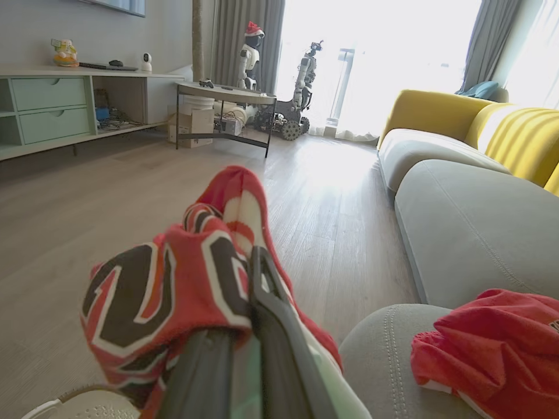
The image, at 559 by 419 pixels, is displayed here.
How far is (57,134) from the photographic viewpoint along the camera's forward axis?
144.3 cm

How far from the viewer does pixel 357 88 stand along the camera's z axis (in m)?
3.790

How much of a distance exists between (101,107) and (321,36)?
2.863m

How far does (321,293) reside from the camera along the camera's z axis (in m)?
0.996

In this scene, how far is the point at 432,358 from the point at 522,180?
1414mm

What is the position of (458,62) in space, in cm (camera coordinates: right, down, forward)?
(198.7, -164.4, 345.5)

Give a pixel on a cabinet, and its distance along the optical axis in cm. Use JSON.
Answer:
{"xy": [47, 110], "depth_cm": 134.8}

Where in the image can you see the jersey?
[176,284]

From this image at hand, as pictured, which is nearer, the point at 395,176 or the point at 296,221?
the point at 296,221

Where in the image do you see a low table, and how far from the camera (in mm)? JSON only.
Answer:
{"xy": [228, 92], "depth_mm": 2032}

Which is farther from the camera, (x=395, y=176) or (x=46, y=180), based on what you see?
(x=395, y=176)

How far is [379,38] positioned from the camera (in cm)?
357.4

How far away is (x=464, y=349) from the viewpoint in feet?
0.944

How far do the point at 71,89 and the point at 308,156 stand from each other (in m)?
1.921

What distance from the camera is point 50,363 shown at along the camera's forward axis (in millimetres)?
582

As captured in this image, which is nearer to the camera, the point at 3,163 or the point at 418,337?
the point at 418,337

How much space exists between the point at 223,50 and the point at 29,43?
2602 millimetres

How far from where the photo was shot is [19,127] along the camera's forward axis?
1.240 m

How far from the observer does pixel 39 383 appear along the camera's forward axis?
541mm

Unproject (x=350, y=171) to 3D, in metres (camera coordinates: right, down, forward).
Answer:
(0.584, -0.318, 2.530)
